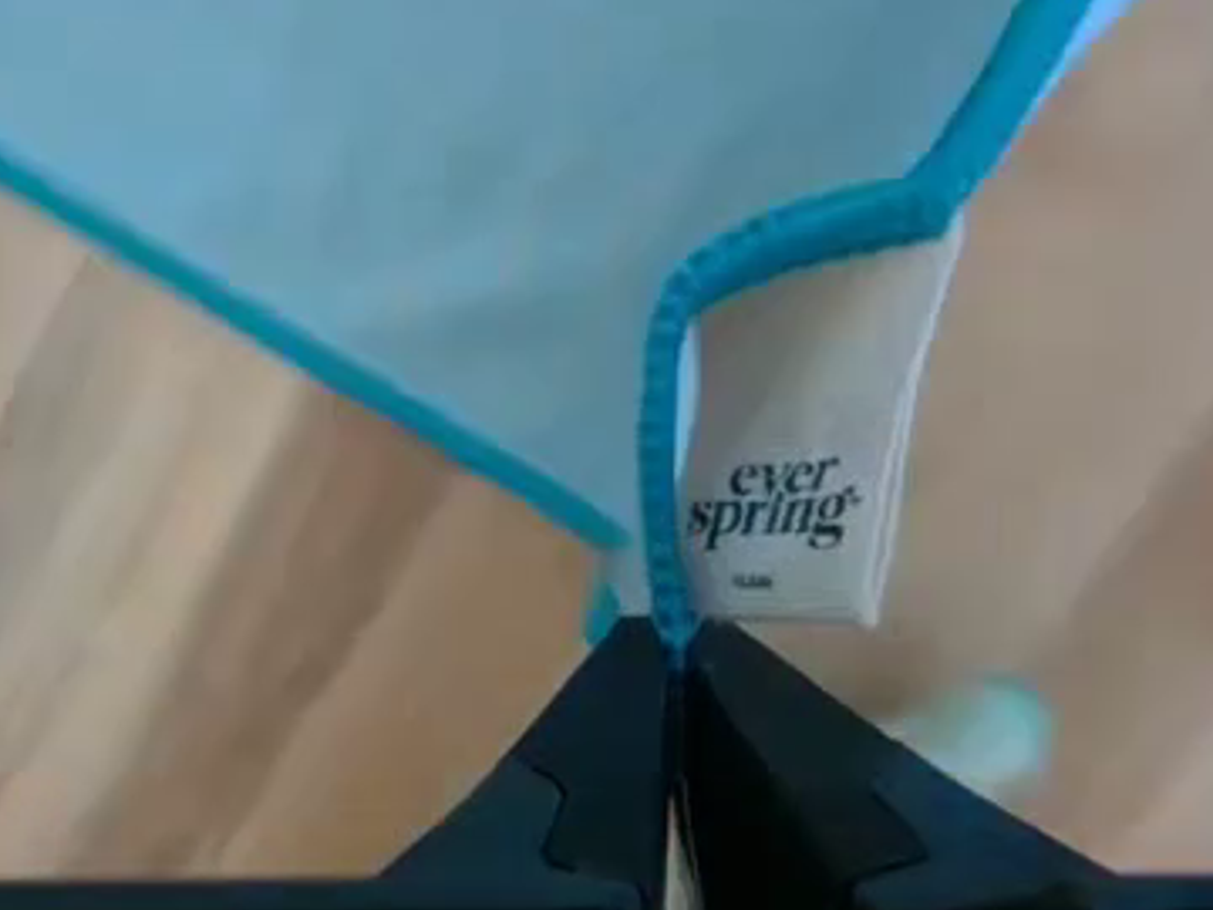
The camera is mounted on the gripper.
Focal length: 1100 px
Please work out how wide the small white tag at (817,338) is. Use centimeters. 2.1 cm
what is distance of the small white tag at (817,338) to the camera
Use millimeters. 108 mm
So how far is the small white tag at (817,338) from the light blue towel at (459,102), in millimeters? 130 mm
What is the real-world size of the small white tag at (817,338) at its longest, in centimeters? 3.6 cm
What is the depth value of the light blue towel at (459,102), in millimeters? 215 mm
